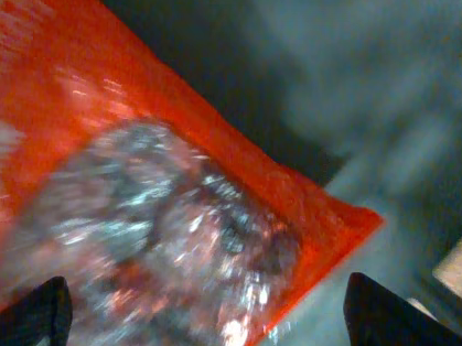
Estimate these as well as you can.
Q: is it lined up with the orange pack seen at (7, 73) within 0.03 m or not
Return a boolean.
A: false
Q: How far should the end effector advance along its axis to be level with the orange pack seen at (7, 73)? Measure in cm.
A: 4.4 cm
